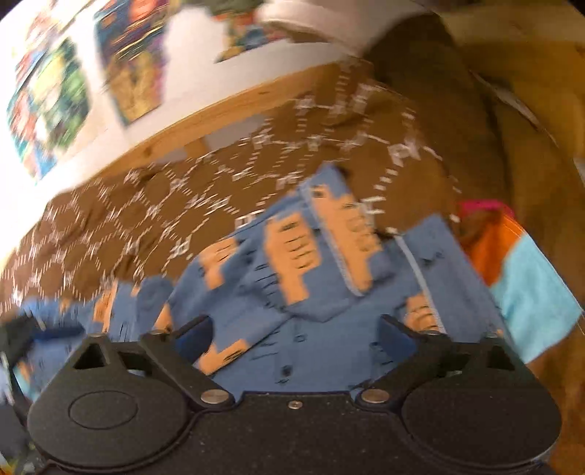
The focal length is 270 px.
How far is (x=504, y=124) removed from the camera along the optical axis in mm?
172

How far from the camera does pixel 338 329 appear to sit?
0.593 feet

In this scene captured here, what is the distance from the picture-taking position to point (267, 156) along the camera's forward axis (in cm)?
41.5

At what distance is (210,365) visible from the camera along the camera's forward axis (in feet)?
0.676

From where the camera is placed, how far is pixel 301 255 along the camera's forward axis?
0.228 meters

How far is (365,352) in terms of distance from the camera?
157mm

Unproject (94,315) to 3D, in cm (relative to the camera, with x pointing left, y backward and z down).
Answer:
(29.1, -30.7, 9.2)

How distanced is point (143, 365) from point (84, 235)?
0.530 meters

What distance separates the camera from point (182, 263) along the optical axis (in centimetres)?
31.3

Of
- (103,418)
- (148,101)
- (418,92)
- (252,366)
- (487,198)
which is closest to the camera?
(103,418)

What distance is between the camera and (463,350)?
0.072m

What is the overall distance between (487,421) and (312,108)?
40.8 cm

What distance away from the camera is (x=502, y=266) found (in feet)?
0.378

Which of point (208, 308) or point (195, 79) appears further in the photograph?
point (195, 79)

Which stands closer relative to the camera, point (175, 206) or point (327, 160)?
point (327, 160)

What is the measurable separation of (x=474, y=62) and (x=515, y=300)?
0.339 meters

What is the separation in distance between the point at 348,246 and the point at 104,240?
1.468 ft

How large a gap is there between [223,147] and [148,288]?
0.337 metres

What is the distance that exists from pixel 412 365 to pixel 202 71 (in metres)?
0.642

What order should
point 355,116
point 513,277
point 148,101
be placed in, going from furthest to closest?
point 148,101 > point 355,116 > point 513,277

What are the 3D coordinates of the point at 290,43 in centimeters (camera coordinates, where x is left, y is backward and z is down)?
(1.1, -44.5, -43.1)

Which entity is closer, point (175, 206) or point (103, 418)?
point (103, 418)

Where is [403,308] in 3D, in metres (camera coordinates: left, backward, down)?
(-0.067, -0.159, 0.035)
